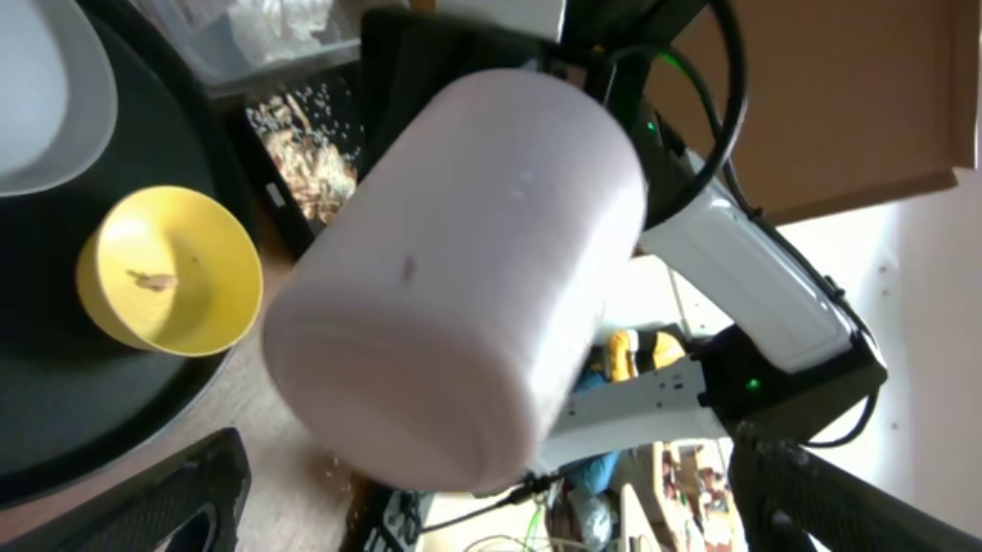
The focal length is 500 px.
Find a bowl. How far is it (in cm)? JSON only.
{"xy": [169, 275], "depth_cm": 37.6}
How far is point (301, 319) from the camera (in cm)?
8.1
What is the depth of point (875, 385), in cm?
34.5
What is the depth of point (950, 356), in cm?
195.4
